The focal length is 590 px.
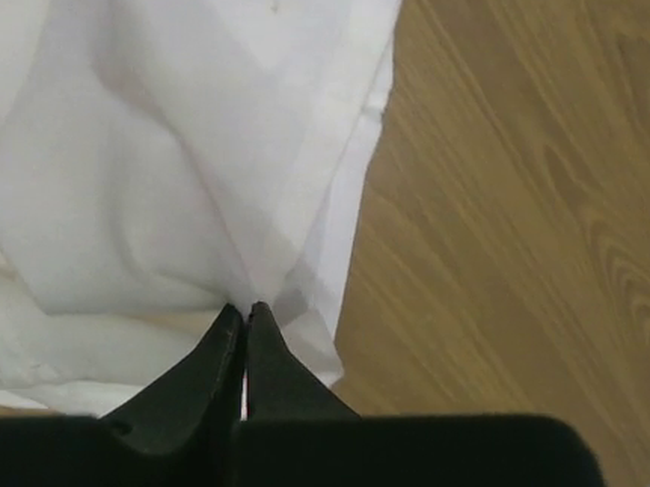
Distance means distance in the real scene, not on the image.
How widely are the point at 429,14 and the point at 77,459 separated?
0.274m

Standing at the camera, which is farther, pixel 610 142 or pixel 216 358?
pixel 610 142

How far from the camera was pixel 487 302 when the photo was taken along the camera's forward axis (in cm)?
34.7

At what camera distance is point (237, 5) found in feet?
0.802

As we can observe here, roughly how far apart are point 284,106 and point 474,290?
0.153 metres

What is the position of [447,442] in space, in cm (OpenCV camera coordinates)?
(0.7, 1.1, 3.4)

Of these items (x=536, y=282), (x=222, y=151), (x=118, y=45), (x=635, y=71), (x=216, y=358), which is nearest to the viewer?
(x=216, y=358)

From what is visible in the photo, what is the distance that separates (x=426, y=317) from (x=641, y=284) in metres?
0.139

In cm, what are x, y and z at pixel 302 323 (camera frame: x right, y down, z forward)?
(-1.2, 4.2, 31.4)

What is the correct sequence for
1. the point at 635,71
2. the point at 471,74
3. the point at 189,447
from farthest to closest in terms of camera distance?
the point at 635,71 > the point at 471,74 > the point at 189,447

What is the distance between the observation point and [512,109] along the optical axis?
0.996 ft

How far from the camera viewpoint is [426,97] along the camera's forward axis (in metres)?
0.289

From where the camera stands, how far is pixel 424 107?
29.0 cm

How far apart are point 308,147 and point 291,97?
0.025 m

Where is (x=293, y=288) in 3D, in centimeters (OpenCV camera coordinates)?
(-1.7, 2.3, 30.8)

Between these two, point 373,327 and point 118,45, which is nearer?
point 118,45

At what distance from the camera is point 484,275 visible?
0.338 meters

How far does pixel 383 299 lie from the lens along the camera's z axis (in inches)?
12.86

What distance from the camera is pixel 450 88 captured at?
0.952 ft

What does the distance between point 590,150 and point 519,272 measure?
0.075 m

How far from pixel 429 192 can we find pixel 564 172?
0.254 ft

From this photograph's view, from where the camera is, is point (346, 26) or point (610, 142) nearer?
point (346, 26)

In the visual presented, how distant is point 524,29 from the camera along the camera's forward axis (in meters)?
0.289
